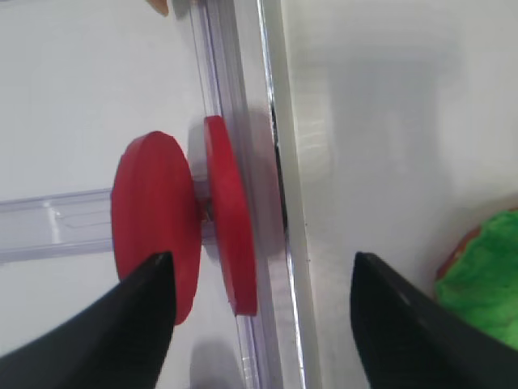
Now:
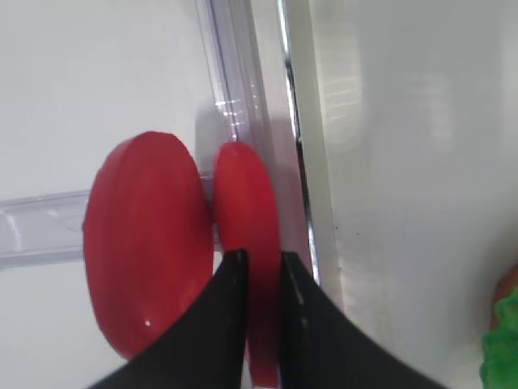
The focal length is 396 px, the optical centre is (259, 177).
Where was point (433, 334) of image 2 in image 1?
hidden
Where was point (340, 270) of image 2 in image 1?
[309, 261]
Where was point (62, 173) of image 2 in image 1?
[66, 176]
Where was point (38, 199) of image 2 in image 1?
[41, 199]
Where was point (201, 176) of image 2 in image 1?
[192, 177]
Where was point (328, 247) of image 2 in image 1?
[299, 241]
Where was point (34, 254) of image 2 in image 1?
[32, 251]
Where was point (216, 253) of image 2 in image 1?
[203, 246]
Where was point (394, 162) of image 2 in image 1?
[352, 168]
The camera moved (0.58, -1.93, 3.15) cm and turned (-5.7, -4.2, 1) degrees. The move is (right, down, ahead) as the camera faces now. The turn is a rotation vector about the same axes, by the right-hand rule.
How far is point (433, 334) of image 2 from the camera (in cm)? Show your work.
In image 1: hidden, so can't triangulate
Depth by eye ≈ 18.6 cm
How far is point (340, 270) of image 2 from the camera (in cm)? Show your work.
In image 1: (309, 261)
Lens distortion: small
Corrected for the turn = (309, 261) rotated by (5.7, 4.2, -1) degrees = (339, 220)
Disparity in y = 220 − 270 = -50 px
Pixels from centre = 220 − 177 = 43 px
Depth = (focal length × move down − pixels from centre × move ahead) / disparity = (396 × (-1.93) − 43 × 3.15) / (-50) = (-764.28 − 135.45) / (-50) = -899.73 / (-50) = 18.0 cm
